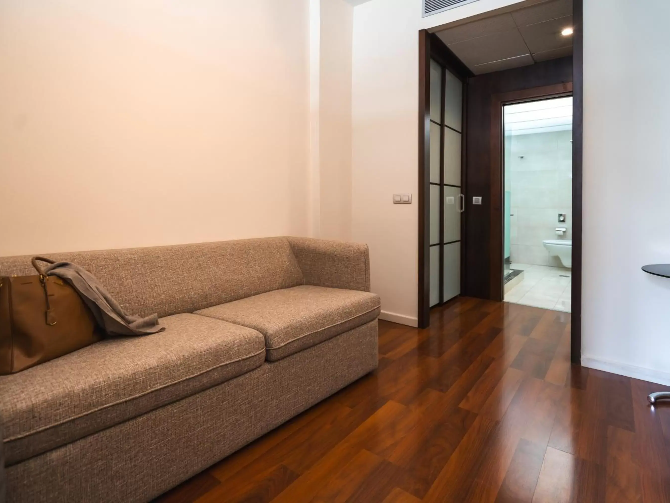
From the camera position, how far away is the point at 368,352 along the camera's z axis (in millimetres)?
2245

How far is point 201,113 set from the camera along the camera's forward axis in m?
2.33

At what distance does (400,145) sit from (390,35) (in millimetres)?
890

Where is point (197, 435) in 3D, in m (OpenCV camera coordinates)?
(-0.49, 0.65, 1.38)

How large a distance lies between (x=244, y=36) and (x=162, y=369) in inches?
86.7

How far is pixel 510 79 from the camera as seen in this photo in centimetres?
403

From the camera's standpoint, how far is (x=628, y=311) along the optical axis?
2313 millimetres

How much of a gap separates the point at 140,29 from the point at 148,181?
0.77 meters

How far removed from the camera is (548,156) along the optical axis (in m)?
6.46

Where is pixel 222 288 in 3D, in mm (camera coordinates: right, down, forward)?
(-614, 199, 2139)

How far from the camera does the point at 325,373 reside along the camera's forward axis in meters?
1.94

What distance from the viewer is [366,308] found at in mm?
2179

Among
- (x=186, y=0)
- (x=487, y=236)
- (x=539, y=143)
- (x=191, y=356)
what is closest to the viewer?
(x=191, y=356)

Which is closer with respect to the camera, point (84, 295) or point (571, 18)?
point (84, 295)

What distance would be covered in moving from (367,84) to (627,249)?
221 centimetres

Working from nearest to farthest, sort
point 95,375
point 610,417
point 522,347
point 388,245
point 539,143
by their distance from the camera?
1. point 95,375
2. point 610,417
3. point 522,347
4. point 388,245
5. point 539,143

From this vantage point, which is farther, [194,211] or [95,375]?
[194,211]

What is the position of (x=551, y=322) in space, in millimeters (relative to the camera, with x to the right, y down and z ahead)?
(1804, 591, 3376)

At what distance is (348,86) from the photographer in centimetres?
337

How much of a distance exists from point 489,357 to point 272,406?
5.12ft

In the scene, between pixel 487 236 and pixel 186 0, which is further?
pixel 487 236

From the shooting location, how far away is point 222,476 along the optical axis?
1.43 metres

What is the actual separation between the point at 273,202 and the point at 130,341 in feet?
5.23
